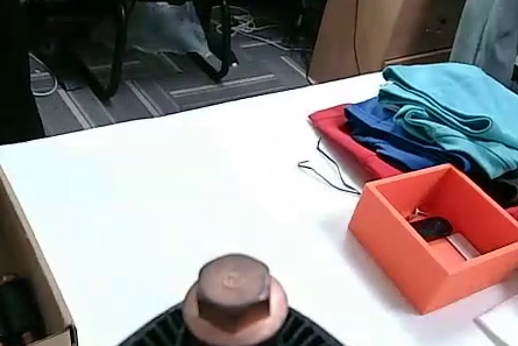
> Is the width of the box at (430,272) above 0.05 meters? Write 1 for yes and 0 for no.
1
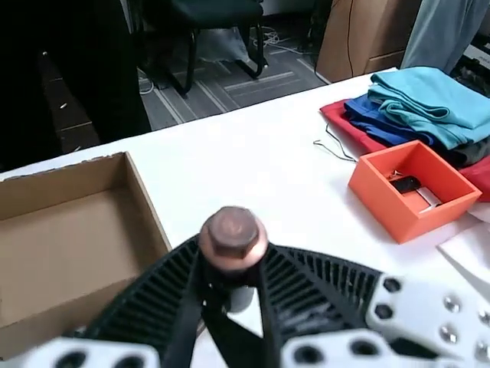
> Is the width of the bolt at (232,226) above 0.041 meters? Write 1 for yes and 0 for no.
0
